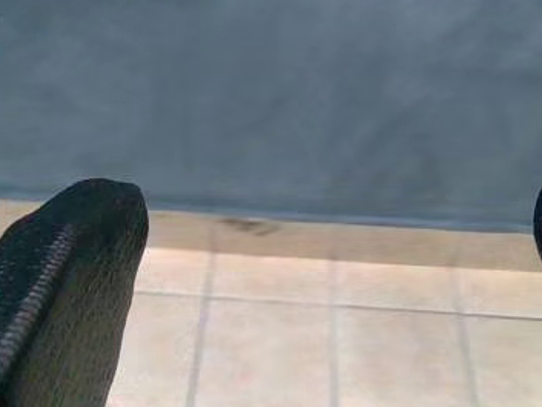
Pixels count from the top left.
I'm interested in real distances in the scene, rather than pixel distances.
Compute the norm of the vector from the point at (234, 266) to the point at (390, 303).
About 23.6cm, straight-line.
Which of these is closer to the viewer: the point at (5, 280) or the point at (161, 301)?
Should be the point at (5, 280).
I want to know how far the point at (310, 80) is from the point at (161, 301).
Looks like 40.1cm.
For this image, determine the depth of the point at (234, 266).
Approximately 94.5cm.
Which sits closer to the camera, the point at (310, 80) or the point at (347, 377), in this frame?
Going with the point at (310, 80).
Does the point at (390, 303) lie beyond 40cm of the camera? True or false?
true
